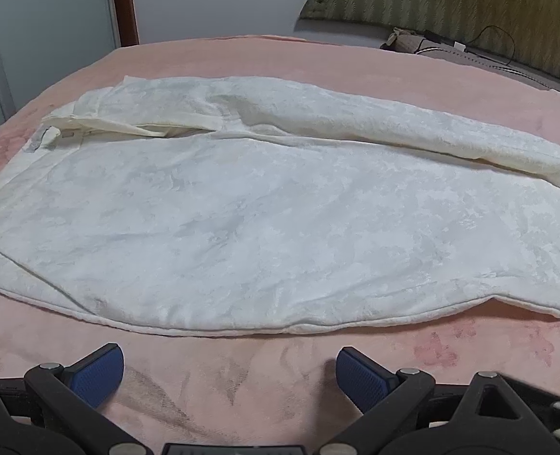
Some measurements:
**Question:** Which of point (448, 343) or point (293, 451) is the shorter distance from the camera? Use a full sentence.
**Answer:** Looking at point (448, 343) and point (293, 451), what sits nearer the lens is point (293, 451).

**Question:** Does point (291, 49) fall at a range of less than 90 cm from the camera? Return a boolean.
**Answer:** true

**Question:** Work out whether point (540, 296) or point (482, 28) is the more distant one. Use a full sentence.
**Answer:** Of point (540, 296) and point (482, 28), the camera is farther from point (482, 28).

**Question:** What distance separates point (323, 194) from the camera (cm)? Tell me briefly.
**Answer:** The scene depth at point (323, 194) is 24.1 cm.

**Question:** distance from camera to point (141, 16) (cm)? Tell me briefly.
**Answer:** The distance between the lens and point (141, 16) is 134.5 cm.

